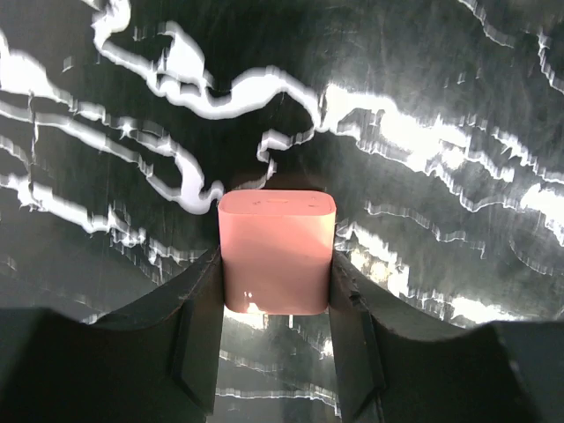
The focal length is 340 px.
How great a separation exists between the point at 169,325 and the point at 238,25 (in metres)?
0.104

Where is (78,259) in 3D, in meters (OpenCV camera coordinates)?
(-0.093, 0.020, 0.155)

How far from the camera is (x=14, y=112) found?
5.21 inches

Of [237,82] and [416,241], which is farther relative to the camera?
[416,241]

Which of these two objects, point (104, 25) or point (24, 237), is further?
point (24, 237)

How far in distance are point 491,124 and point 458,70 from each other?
25mm

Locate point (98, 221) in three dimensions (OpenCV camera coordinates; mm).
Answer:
(-80, 3, 148)

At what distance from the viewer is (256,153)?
137 millimetres

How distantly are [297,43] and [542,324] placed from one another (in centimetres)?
11.6

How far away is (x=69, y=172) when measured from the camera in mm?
141

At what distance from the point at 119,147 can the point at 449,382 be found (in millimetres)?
135

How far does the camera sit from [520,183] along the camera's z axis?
14.0 centimetres

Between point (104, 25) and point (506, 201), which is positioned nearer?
point (104, 25)

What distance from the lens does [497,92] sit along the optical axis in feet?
0.419

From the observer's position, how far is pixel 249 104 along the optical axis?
0.427 feet

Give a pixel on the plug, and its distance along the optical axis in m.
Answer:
[276, 238], 0.122 m

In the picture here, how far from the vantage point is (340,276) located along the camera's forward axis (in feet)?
0.375

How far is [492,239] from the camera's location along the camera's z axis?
0.149 meters
